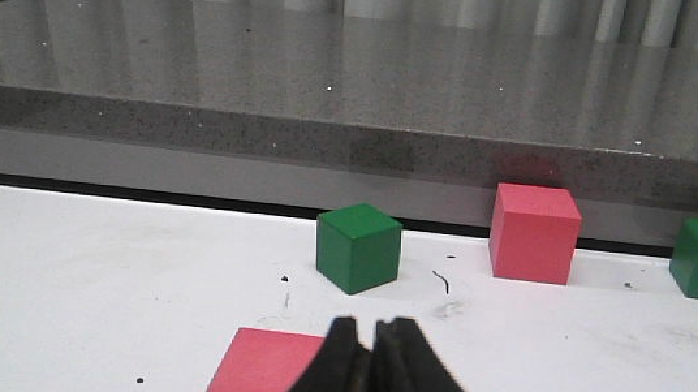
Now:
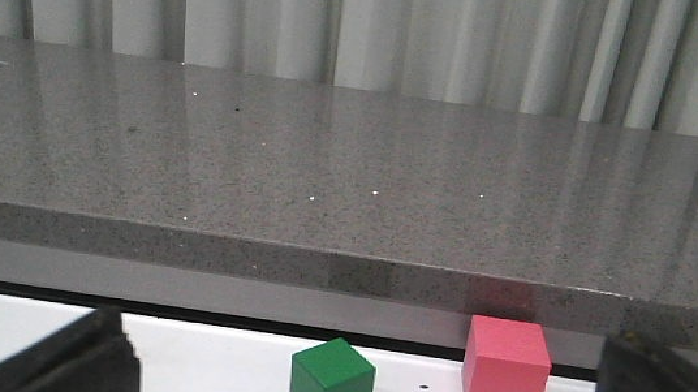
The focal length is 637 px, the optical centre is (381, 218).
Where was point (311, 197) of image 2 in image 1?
[329, 87]
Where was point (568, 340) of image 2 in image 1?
[596, 212]
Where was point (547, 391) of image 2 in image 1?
[576, 255]
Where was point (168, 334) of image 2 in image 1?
[190, 216]
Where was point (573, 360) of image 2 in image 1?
[601, 233]
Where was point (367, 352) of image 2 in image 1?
hidden
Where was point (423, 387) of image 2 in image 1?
[450, 257]
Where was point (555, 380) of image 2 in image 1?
[583, 252]
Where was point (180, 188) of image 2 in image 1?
[195, 80]
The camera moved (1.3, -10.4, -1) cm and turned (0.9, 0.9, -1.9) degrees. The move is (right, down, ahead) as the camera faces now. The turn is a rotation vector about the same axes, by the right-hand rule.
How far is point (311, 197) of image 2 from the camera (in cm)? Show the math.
Same point in image 1: (329, 87)
Lens distortion: small
Corrected for the turn = (329, 87) rotated by (-0.9, -0.9, 1.9) degrees = (323, 95)
Disparity in y = 95 - 197 = -102 px
Pixels from centre = 95 - 218 = -123 px
Depth = (focal length * move down - pixels from centre * move ahead) / disparity = (637 * (-10.4) - (-123) * (-1)) / (-102) = (-6624.8 - 123) / (-102) = -6747.8 / (-102) = 66.2 cm
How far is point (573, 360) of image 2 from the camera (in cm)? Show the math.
Same point in image 1: (601, 233)
Lens distortion: small
Corrected for the turn = (601, 233) rotated by (-0.9, -0.9, 1.9) degrees = (589, 250)
Disparity in y = 250 - 360 = -110 px
Pixels from centre = 250 - 218 = 32 px
Depth = (focal length * move down - pixels from centre * move ahead) / disparity = (637 * (-10.4) - 32 * (-1)) / (-110) = (-6624.8 - (-32)) / (-110) = -6592.8 / (-110) = 59.9 cm
